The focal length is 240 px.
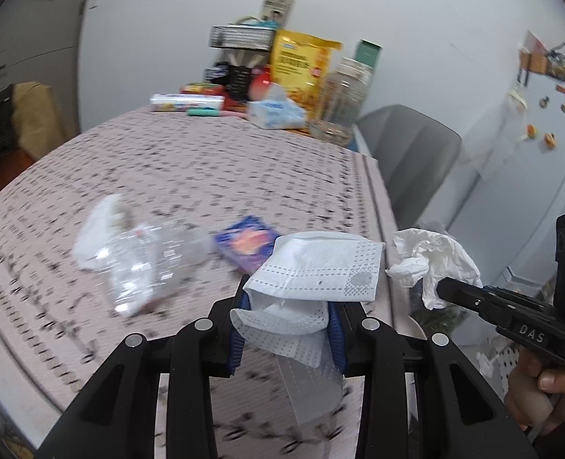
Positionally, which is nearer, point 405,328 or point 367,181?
point 405,328

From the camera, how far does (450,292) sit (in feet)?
0.48

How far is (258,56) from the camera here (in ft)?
2.36

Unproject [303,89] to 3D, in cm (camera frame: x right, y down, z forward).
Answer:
(6.3, -43.3, 64.3)

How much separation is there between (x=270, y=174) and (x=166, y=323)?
0.28 metres

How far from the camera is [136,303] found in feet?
0.55

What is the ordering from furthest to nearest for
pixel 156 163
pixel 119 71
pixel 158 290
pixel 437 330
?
1. pixel 119 71
2. pixel 437 330
3. pixel 156 163
4. pixel 158 290

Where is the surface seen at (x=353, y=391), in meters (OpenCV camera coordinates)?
(0.057, 0.132, 0.154)

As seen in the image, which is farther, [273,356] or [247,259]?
[247,259]

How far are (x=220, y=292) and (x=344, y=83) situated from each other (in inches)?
20.90

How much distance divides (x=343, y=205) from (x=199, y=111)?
1.456 feet

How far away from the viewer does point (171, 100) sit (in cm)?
51.2

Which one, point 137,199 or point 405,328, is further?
point 137,199

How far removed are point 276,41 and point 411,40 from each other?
1.966 ft

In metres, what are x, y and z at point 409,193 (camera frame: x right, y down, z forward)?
(0.429, -0.120, 0.716)

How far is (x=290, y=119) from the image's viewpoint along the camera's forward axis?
1.833 feet

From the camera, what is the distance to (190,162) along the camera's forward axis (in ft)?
1.17

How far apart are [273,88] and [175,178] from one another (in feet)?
1.16

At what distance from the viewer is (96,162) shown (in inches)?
11.84

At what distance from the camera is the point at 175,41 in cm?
81.8

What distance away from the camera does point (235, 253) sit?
21.0cm

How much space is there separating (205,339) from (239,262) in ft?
0.43

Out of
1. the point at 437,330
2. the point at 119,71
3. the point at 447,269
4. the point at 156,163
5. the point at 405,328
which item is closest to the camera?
the point at 447,269
